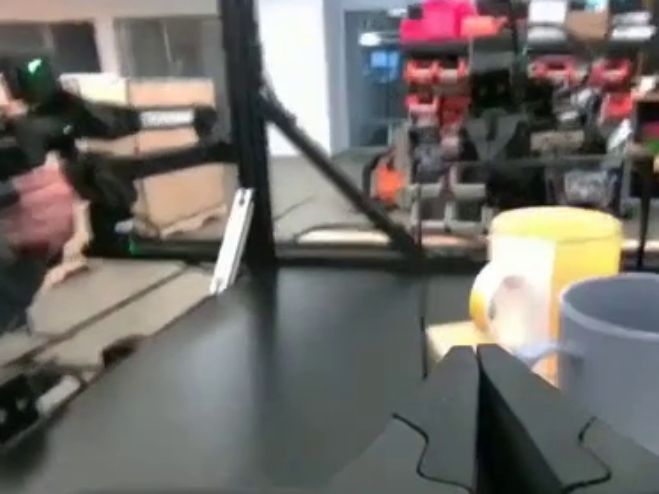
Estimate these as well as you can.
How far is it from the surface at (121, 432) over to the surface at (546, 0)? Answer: 219.3 cm
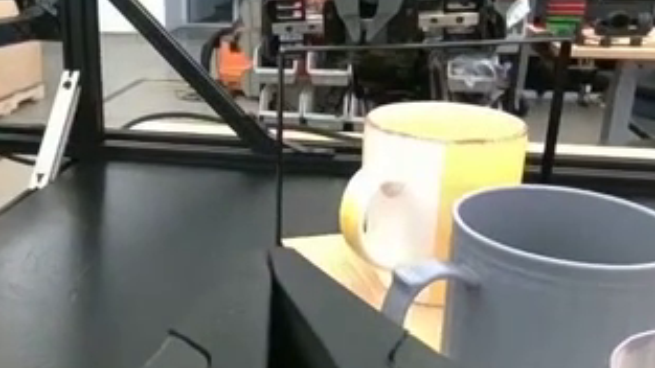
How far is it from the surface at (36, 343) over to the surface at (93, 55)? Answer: 42.8 cm
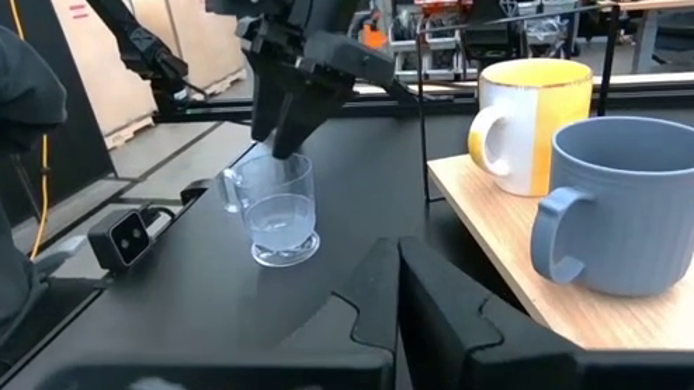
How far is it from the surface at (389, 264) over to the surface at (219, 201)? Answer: 49.5 cm
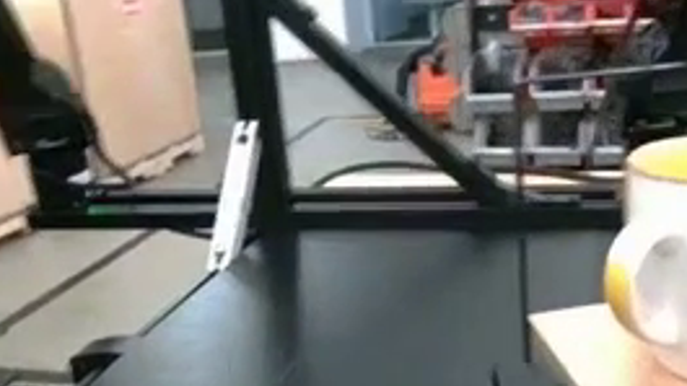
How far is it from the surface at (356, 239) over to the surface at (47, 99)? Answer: 33.6 cm
